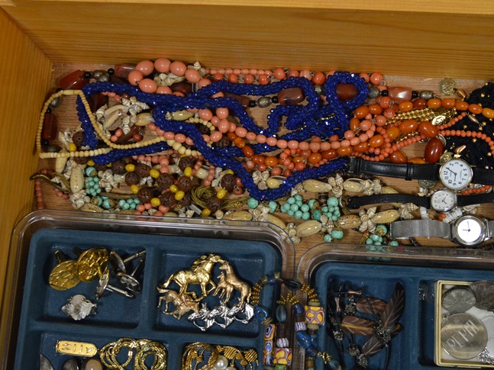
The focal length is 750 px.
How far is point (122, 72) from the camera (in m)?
0.63
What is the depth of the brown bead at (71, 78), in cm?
60.3
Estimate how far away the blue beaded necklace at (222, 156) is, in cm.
61.1
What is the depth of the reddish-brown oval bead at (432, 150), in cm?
59.3
